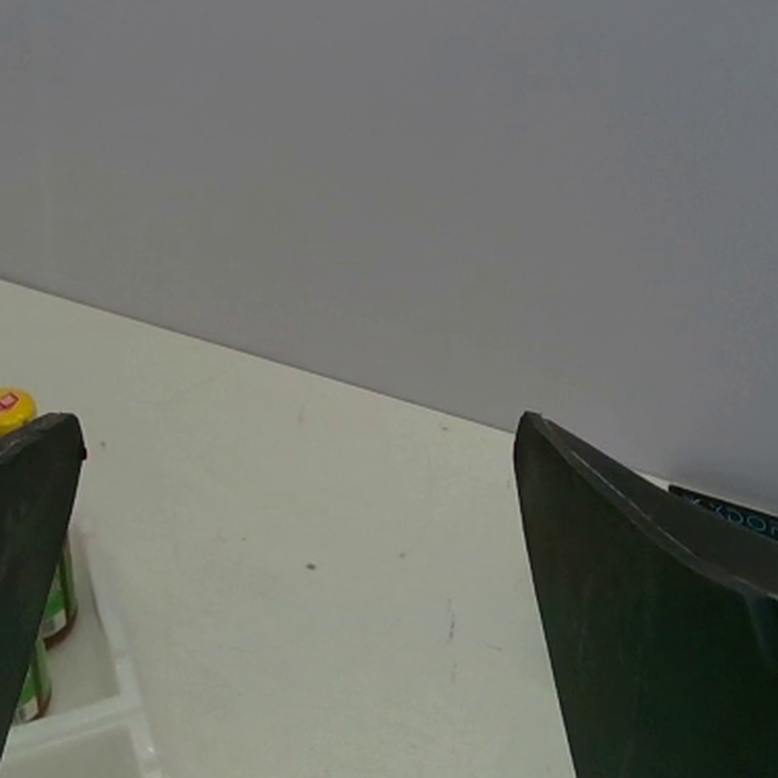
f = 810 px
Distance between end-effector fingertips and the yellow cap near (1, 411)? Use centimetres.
about 32.4 centimetres
